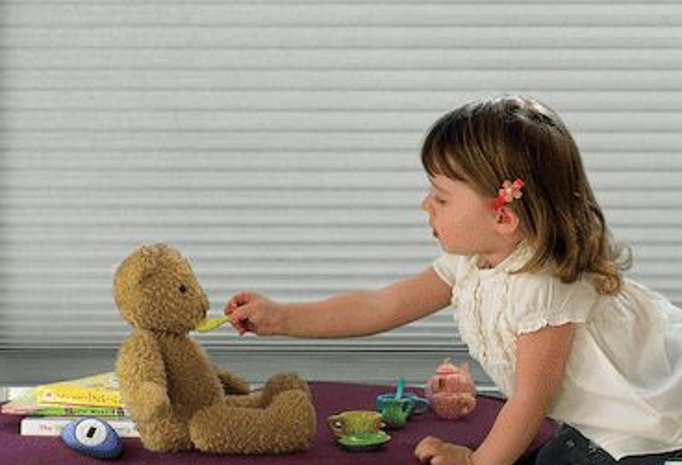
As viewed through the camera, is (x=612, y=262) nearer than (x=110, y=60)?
Yes

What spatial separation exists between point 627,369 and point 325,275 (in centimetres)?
106

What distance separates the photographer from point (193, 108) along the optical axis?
3.59 meters

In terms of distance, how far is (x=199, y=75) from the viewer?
11.8 ft

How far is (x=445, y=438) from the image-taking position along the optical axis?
2.75 m

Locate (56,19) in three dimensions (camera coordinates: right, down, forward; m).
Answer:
(-0.59, -0.44, 3.62)

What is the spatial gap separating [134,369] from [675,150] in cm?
140

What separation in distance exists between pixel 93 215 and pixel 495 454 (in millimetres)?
1374

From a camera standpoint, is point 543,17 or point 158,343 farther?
point 543,17

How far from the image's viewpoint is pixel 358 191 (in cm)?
357

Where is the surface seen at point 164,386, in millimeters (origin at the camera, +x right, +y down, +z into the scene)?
(-270, 235, 2598)

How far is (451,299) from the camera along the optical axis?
2869 millimetres

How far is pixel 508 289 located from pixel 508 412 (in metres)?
0.19

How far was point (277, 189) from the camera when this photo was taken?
11.7ft

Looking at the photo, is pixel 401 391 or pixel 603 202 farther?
pixel 603 202

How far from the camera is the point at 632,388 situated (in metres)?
2.61

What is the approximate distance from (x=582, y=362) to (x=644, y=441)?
0.51 feet

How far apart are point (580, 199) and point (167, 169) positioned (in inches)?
48.6

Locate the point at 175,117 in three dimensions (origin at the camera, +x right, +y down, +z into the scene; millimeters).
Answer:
(-346, -239, 3596)

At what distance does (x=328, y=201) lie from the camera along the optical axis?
357 cm

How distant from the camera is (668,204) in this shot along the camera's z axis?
351cm
